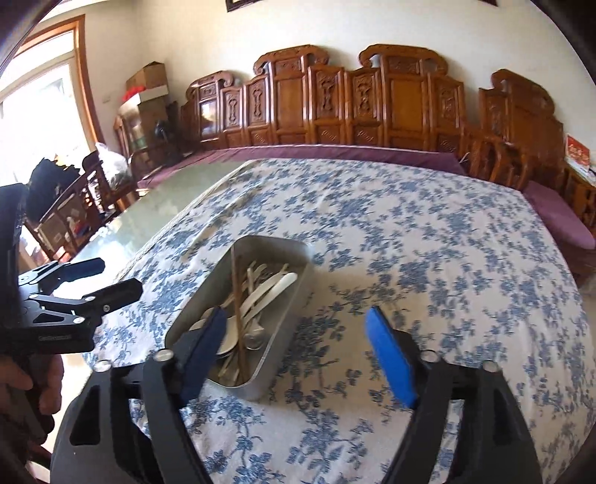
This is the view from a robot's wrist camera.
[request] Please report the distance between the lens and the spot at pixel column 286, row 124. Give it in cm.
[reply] 131.0
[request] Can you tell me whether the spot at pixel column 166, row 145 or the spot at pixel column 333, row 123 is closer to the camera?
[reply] spot at pixel column 333, row 123
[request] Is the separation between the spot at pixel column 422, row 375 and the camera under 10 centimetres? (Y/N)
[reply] Y
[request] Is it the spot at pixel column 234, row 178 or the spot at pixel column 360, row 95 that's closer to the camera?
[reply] spot at pixel column 234, row 178
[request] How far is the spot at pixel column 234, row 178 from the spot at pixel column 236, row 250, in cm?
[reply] 41.1
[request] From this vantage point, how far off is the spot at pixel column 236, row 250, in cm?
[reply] 33.4
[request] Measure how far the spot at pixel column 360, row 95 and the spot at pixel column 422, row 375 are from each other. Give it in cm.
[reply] 139.6
